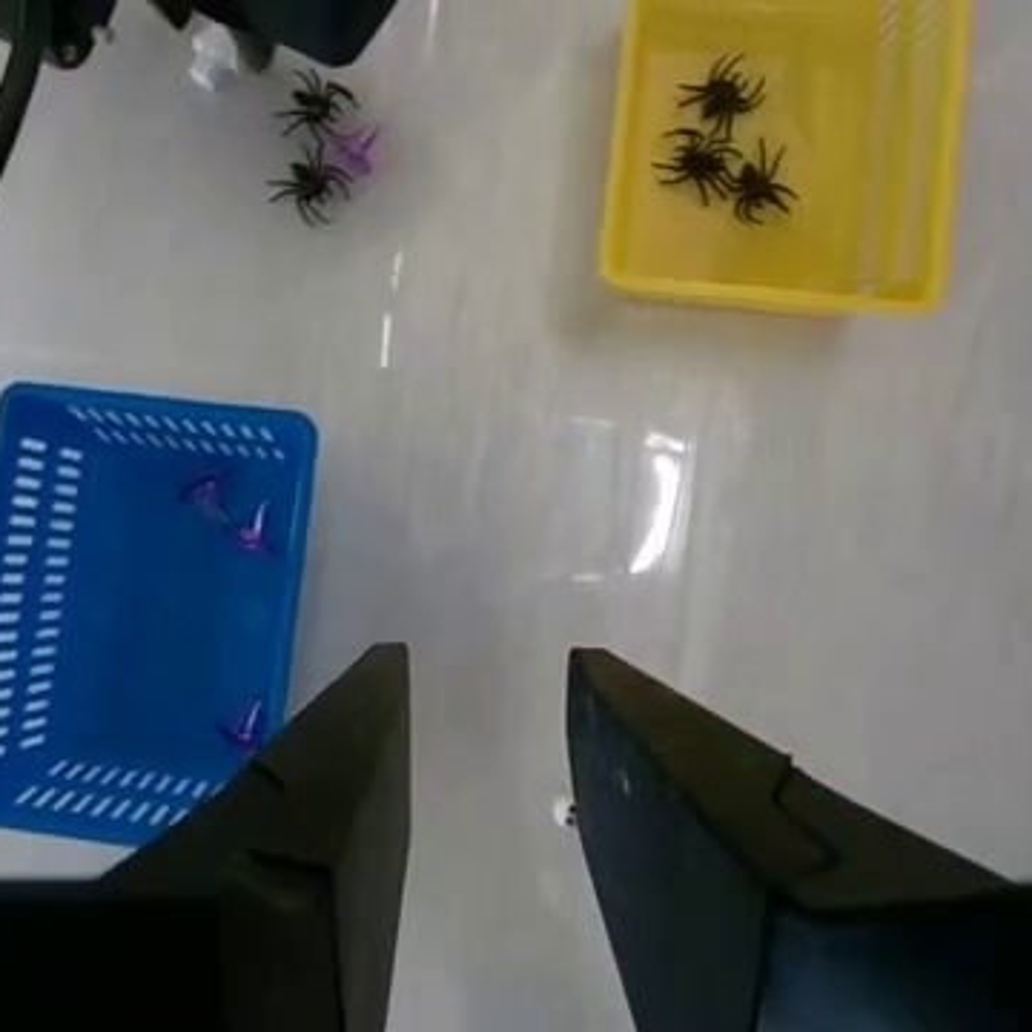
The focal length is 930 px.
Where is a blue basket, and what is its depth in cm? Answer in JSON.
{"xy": [41, 632], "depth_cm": 35.8}
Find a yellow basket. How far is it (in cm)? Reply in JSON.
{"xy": [918, 173], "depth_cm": 31.7}
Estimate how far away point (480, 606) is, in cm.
36.6
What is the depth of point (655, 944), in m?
0.079
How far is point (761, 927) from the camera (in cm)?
6.0
